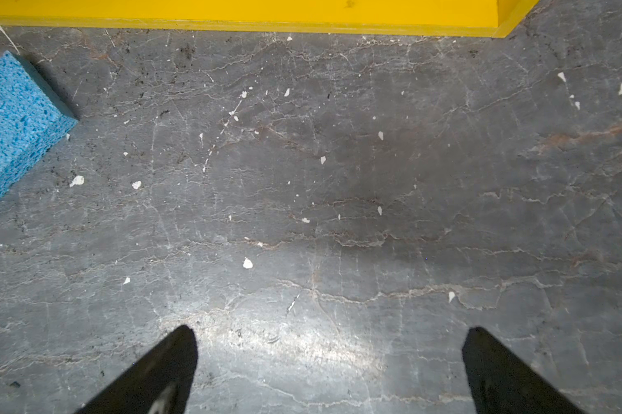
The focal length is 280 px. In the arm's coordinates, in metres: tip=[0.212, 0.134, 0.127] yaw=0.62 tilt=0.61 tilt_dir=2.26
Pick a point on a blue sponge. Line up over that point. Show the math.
Blue sponge: pixel (13, 116)
Going straight down, the gripper lands at: (343, 276)
Gap right in the image ≈ -0.267 m
Gap up in the image ≈ 0.117 m
Image right, in the arm's axes = (cos(yaw), sin(yaw)) = (cos(0.62), sin(0.62)) = (0.814, 0.581)
Image up, in the arm's axes = (-sin(yaw), cos(yaw)) = (-0.581, 0.814)
Move = gap right × image right + gap up × image up = -0.267 × (0.814, 0.581) + 0.117 × (-0.581, 0.814) = (-0.285, -0.060) m
Goal = tip + move = (0.212, 0.134) + (-0.285, -0.060) = (-0.073, 0.074) m
Distance to move = √((-0.285)² + (-0.060)²) = 0.291 m
Lined up to begin with (within 0.02 m)? 0.291 ≥ 0.02, so no
